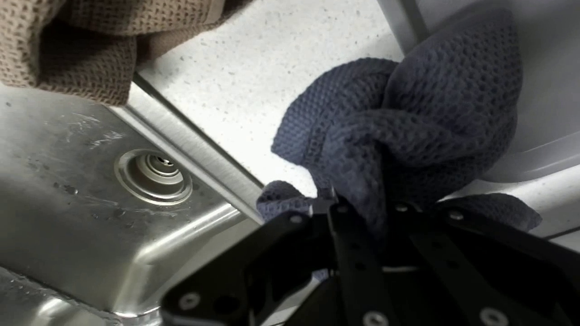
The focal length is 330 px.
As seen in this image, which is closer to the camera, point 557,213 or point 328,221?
point 328,221

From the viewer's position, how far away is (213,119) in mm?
274

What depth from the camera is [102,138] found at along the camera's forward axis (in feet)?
1.508

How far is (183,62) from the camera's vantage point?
245 millimetres

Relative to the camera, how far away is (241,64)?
0.790 ft

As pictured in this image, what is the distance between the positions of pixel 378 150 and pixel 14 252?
23.00 inches

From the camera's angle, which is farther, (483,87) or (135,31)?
(135,31)

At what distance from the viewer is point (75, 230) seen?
55.6 centimetres

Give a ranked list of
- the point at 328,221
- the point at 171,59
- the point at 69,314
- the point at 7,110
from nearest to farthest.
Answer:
the point at 328,221, the point at 171,59, the point at 7,110, the point at 69,314

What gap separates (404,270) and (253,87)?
0.188m

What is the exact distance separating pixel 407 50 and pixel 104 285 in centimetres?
58.1

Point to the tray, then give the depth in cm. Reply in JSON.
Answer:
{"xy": [550, 81], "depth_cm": 23.2}

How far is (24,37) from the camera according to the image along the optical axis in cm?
14.1

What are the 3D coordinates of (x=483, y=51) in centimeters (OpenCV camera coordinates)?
(7.9, -4.7, 13.8)

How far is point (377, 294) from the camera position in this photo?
3.04 inches

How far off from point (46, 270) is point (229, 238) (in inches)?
11.27

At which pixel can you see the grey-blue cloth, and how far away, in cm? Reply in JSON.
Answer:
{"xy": [421, 131], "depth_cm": 12.5}

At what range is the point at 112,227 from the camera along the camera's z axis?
22.44 inches

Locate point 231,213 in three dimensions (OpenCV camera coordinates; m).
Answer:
(-0.087, 0.073, 0.481)
